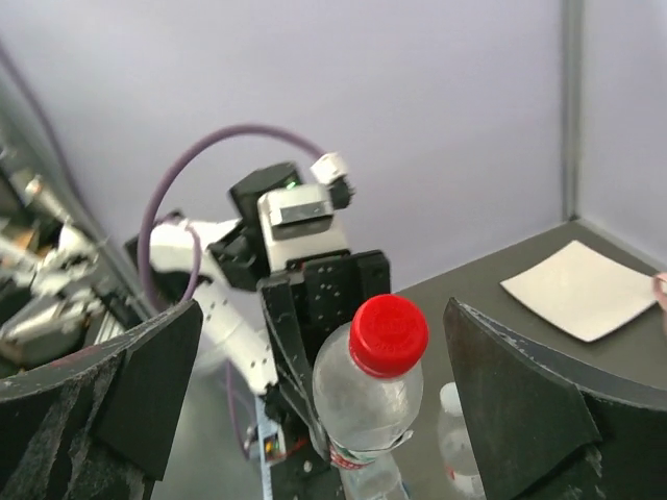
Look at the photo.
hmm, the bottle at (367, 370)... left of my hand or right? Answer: For the bottle at (367, 370), it's right.
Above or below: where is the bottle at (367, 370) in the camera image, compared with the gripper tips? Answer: In the camera image, the bottle at (367, 370) is below the gripper tips.
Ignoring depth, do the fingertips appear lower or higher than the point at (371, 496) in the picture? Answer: The fingertips are higher in the picture.
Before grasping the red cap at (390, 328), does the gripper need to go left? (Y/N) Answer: N.
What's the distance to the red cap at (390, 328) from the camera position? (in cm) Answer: 16.3 cm from the camera.
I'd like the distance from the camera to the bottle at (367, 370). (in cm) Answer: It's about 16.7 cm away.
